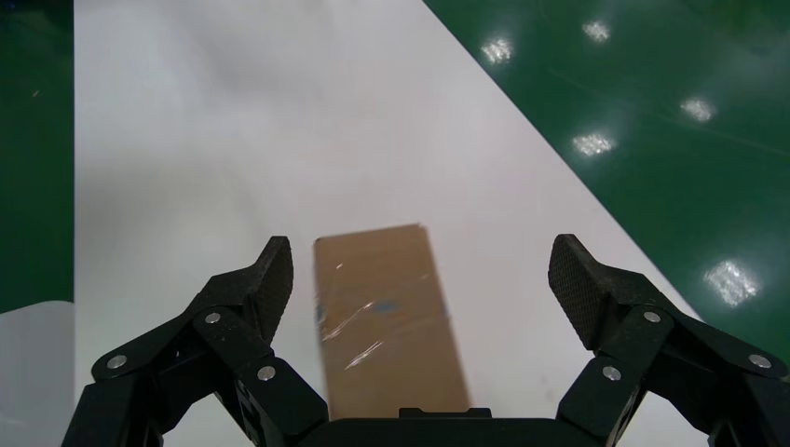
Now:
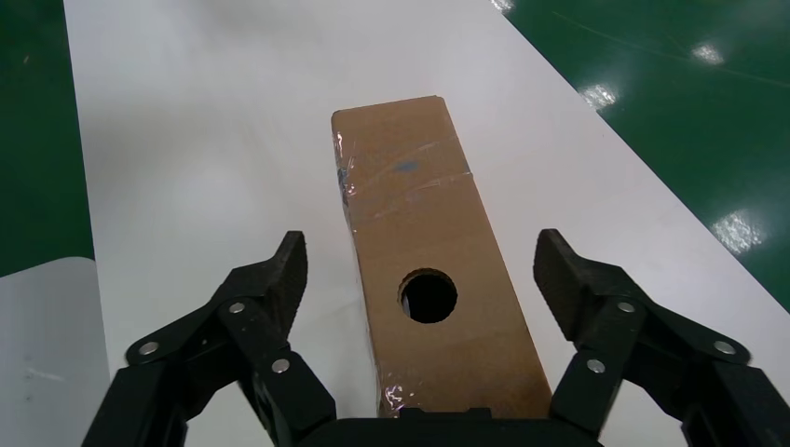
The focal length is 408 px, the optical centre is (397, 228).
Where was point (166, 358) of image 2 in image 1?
on the gripper
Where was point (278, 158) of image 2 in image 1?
[272, 219]
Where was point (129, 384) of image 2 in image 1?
on the gripper
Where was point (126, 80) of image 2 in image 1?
[129, 132]
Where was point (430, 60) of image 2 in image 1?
[428, 126]
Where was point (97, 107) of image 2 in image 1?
[98, 158]
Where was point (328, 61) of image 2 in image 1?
[328, 123]
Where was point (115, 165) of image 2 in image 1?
[110, 218]
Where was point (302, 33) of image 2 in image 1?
[304, 93]
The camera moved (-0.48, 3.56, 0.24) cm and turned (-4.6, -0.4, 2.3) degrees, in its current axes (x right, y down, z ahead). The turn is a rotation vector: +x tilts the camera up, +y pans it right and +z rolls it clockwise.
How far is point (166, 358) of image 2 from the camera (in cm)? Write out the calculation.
Match in image 1: it moves with the camera, so can't triangulate
Depth by eye ≈ 9.1 cm
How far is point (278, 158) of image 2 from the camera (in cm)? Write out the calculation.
Match in image 1: (272, 219)
Lens distortion: small
Without the rotation = (272, 219) rotated by (4.6, 0.4, -2.3) degrees = (274, 191)
Shift in y = 191 - 158 = 33 px
Pixels from centre = 191 - 228 = -37 px
Depth = (focal length · move down - pixels from centre · move ahead) / shift = (408 · 3.56 - (-37) · 0.24) / 33 = (1452.48 - (-8.88)) / 33 = 1461.36 / 33 = 44.3 cm
